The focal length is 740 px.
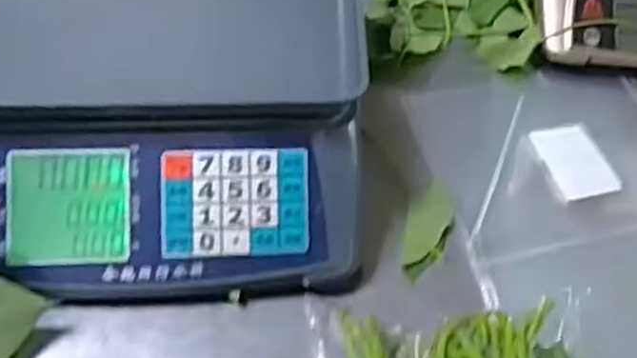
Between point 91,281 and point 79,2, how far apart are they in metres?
0.247

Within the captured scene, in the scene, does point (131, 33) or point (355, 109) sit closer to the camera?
point (355, 109)

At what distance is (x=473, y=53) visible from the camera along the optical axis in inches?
30.42

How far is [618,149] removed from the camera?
2.254 ft

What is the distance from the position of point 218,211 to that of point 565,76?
39.6cm

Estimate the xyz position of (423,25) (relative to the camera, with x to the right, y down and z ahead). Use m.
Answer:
(0.117, -0.171, 0.806)

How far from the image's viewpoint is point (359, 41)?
1.970 feet

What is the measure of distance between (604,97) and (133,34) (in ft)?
1.527

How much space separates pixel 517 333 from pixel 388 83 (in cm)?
31.2

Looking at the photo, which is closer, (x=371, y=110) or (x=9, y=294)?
(x=9, y=294)

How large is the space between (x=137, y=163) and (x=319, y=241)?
0.495 ft

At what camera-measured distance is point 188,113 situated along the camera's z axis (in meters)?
0.593

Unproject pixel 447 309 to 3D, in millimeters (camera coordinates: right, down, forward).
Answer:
(104, 105, 593)

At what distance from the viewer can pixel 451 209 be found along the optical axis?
64.8 cm

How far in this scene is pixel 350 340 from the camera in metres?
0.529

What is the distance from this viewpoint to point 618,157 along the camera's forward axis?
0.681 m

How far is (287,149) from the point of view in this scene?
0.588 m

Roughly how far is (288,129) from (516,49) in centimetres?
29.8

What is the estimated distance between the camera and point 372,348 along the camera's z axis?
0.525 m

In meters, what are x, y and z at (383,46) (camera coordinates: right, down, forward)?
(0.068, -0.137, 0.754)
